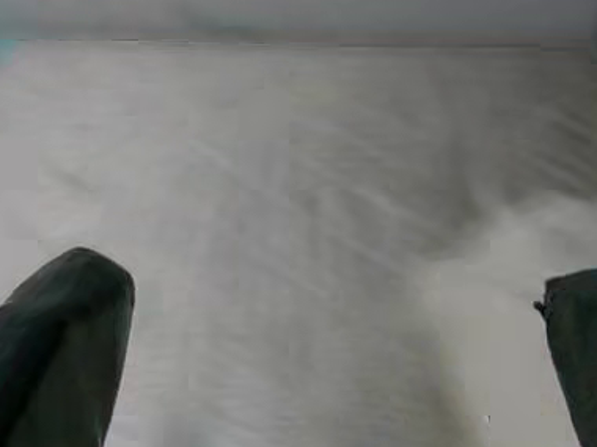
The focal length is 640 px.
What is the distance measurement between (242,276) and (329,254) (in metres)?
0.10

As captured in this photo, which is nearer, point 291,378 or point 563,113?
point 291,378

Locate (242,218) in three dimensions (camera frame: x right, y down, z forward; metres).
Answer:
(-0.065, -0.005, 0.751)

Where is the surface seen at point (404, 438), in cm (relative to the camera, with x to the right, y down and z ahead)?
(8.2, 16.8, 49.0)

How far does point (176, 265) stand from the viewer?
67.3 cm

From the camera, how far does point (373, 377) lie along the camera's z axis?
54.3cm

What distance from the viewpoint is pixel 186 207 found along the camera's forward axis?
769 mm

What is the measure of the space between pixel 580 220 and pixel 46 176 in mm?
638

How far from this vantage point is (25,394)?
63 millimetres

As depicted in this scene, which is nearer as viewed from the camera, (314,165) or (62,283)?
(62,283)

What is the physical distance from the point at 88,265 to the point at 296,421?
0.44 metres

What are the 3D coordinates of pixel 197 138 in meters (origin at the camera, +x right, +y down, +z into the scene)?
(-0.144, -0.120, 0.919)

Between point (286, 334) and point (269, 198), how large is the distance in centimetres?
24.3

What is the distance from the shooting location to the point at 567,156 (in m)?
0.89

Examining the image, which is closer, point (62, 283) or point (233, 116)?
point (62, 283)

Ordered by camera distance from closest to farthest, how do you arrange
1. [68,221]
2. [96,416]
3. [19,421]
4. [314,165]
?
[19,421] → [96,416] → [68,221] → [314,165]

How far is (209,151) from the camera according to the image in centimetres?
88.8

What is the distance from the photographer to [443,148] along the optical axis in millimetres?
903

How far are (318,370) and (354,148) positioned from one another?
0.42m

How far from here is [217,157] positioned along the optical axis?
2.870 ft

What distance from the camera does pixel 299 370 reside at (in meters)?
0.55

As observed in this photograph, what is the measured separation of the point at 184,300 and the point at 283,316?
10.0 cm

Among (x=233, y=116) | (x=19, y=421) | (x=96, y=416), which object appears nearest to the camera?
(x=19, y=421)
